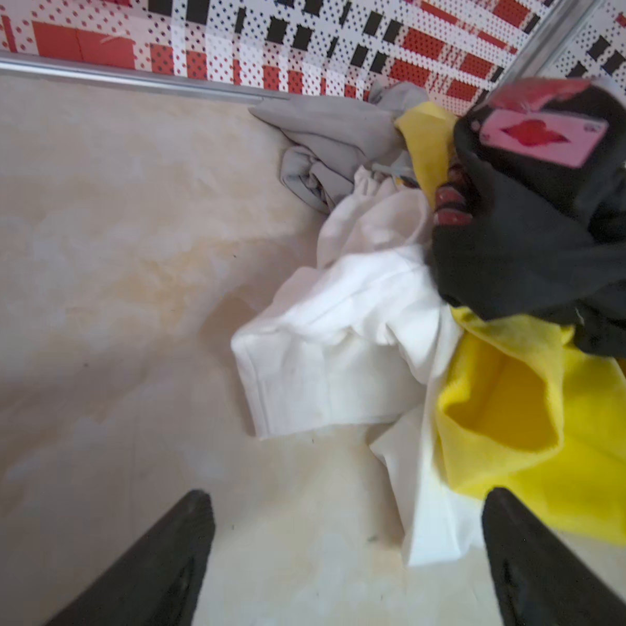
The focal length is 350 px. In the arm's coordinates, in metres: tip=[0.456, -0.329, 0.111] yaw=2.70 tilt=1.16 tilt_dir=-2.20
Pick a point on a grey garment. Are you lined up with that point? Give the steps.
Grey garment: at (328, 129)
Spot straight below the gripper: (261, 552)
Offset right in the picture ~ 0.006 m
Offset up in the picture ~ 0.270 m
Picture right, in the arm's axes = (cos(yaw), sin(yaw)) = (cos(2.70), sin(2.70)) = (-0.904, 0.427)
Picture up, in the arm's axes = (-sin(yaw), cos(yaw)) = (-0.427, -0.904)
Move = offset right * picture right + offset up * picture up = 0.006 * (-0.904, 0.427) + 0.270 * (-0.427, -0.904) = (-0.121, -0.242) m
New position = tip + move = (0.456, -0.329) + (-0.121, -0.242) = (0.335, -0.571) m
Length of the move = sqrt((-0.121)**2 + (-0.242)**2) = 0.271 m
Lined up (within 0.02 m)? 0.271 >= 0.02, so no
